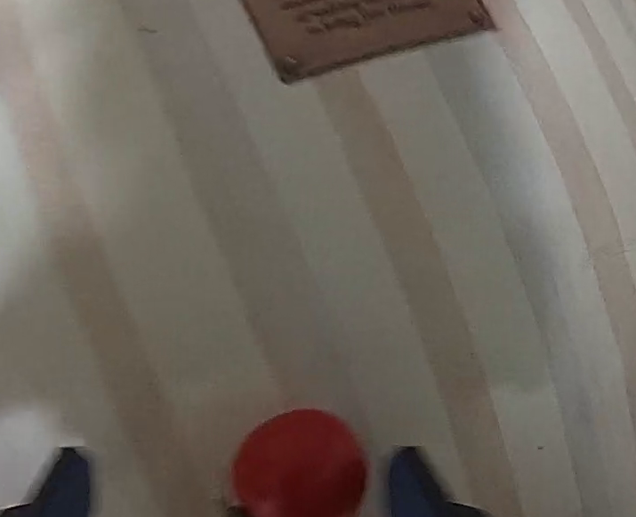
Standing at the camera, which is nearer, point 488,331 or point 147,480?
point 147,480

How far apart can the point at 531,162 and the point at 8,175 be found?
0.475ft

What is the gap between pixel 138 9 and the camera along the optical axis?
13.2 cm

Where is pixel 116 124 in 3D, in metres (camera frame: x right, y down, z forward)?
(-0.050, -0.035, 0.128)

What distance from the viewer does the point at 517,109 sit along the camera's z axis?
0.504 feet

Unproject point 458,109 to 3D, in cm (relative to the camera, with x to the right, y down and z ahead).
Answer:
(4.1, -4.3, 14.9)

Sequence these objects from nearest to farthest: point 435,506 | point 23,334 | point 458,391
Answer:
point 435,506 → point 23,334 → point 458,391

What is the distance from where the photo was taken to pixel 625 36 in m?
0.170

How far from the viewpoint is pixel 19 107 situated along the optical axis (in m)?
0.123

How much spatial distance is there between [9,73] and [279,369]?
0.348 ft

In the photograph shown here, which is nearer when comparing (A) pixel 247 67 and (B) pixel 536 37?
(A) pixel 247 67

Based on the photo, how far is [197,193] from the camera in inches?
5.15

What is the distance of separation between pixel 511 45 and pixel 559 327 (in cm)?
8.6

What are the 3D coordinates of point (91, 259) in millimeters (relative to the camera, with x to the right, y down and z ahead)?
(-54, 0, 124)

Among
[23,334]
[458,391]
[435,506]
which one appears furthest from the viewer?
[458,391]

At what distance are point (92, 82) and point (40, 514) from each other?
0.342 ft

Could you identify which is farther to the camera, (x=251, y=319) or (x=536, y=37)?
(x=536, y=37)

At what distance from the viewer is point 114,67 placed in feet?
0.423

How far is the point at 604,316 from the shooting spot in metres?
0.155

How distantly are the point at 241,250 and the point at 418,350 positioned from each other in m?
0.052

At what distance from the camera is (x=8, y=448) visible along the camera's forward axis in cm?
11.5

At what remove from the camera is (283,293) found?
0.133 metres

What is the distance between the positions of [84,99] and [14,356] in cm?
6.8
